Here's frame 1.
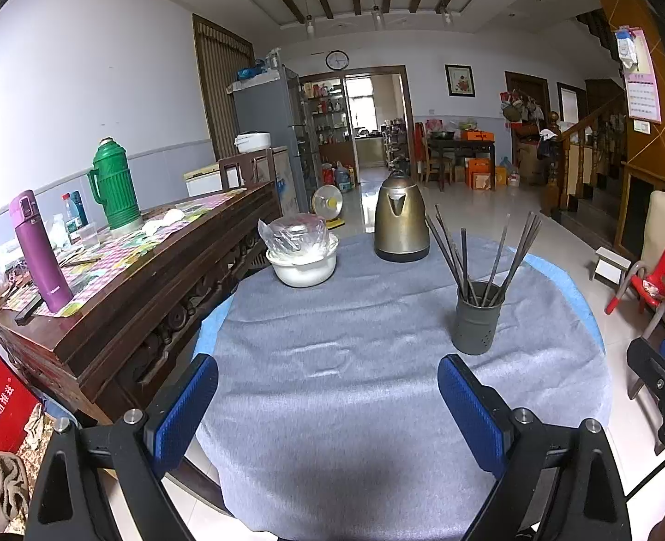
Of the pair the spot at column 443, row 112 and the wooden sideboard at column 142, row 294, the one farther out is the spot at column 443, row 112.
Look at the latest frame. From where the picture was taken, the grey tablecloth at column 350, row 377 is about 41 centimetres away.
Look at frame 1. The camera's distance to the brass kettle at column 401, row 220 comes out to 68 centimetres.
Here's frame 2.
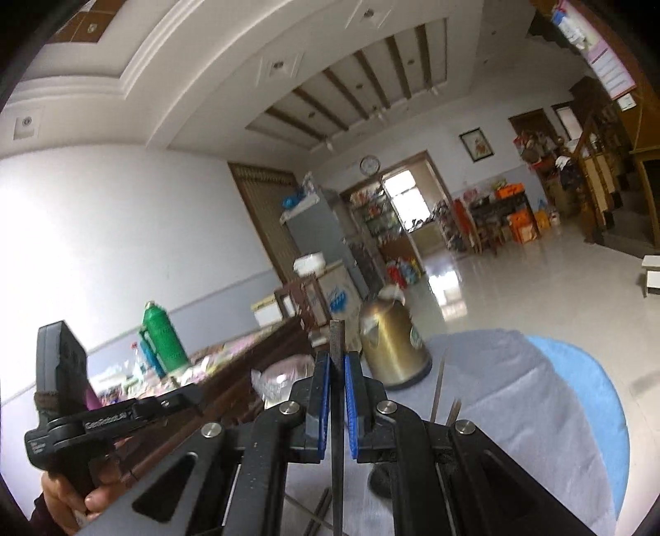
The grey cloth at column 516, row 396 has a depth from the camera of 31 centimetres.
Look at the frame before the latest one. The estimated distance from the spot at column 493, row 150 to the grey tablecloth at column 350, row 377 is 420 centimetres.
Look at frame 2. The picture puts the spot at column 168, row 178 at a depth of 175 centimetres.
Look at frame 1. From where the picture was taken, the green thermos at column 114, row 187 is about 65 centimetres away.
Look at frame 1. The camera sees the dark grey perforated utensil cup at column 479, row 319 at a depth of 37 centimetres.
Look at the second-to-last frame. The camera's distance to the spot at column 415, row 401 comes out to 35 centimetres.
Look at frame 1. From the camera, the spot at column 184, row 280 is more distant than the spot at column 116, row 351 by 20 centimetres.
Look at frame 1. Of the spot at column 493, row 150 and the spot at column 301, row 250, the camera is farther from the spot at column 493, row 150.
